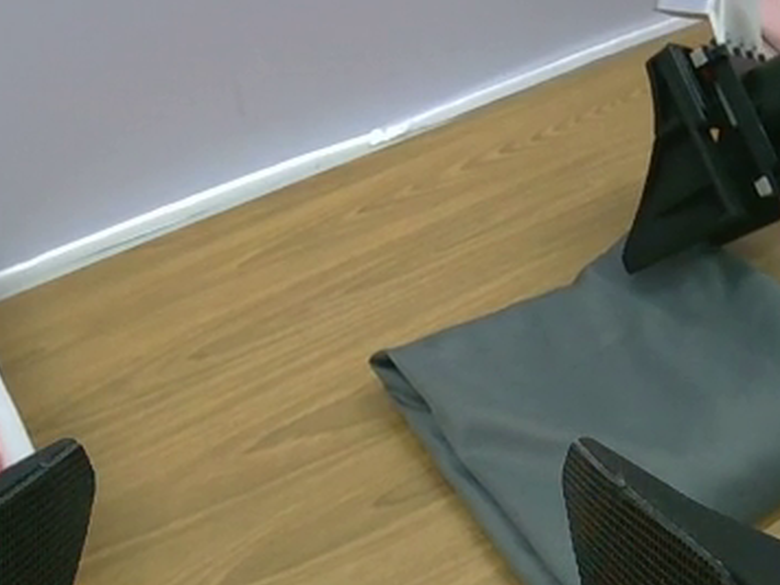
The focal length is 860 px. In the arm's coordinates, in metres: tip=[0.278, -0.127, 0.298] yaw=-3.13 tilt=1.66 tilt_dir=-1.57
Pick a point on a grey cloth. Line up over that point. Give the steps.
Grey cloth: at (706, 373)
Going straight down, the gripper lands: below the image
Offset right in the image ≈ 0.167 m
Offset up in the image ≈ 0.237 m
Image right, in the arm's axes = (cos(yaw), sin(yaw)) = (cos(-3.13), sin(-3.13)) = (-1.000, -0.012)
Image up, in the arm's axes = (-sin(yaw), cos(yaw)) = (0.012, -1.000)
Move = offset right × image right + offset up × image up = 0.167 × (-1.000, -0.012) + 0.237 × (0.012, -1.000) = (-0.164, -0.239) m
Target = tip + move = (0.278, -0.127) + (-0.164, -0.239) = (0.114, -0.366) m
Length of the move = √((-0.164)² + (-0.239)²) = 0.290 m
Already lined up (within 0.02 m)? 0.290 ≥ 0.02, so no
